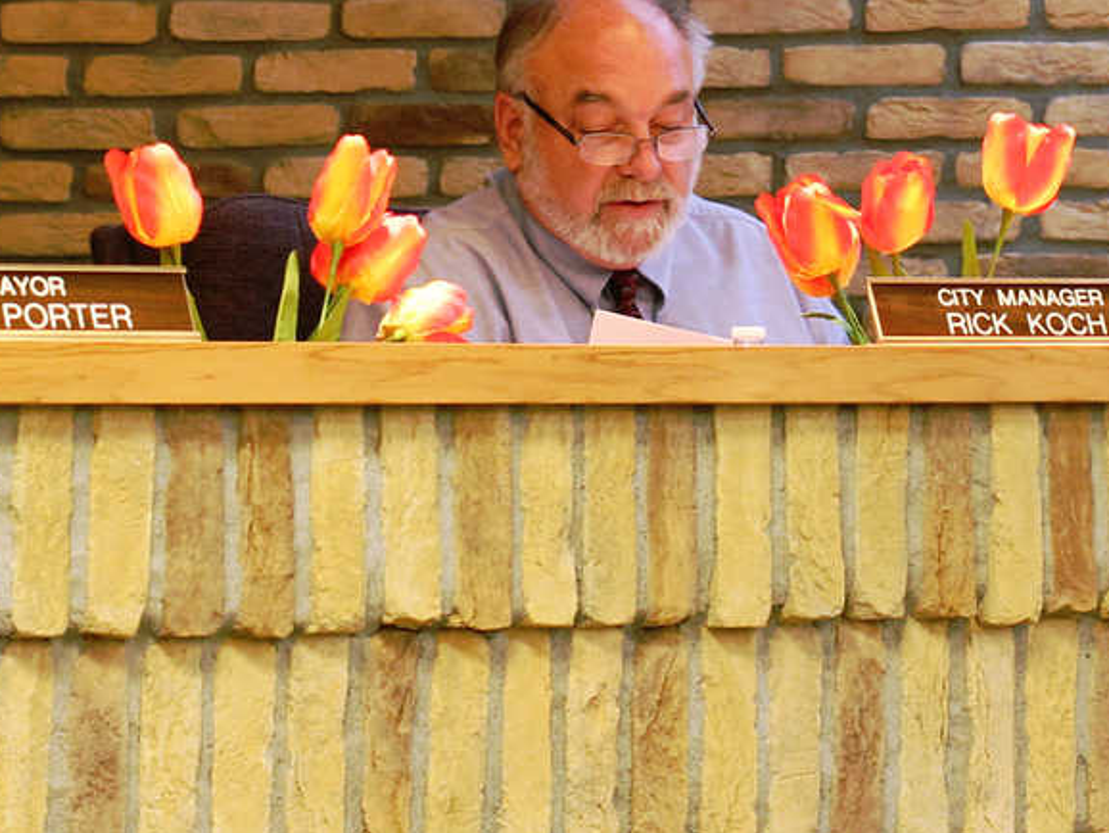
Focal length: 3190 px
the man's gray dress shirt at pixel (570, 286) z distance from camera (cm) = 290.0
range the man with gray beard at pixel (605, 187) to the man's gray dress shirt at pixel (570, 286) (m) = 0.110
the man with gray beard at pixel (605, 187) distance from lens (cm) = 283.9
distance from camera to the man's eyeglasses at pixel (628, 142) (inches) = 111.8
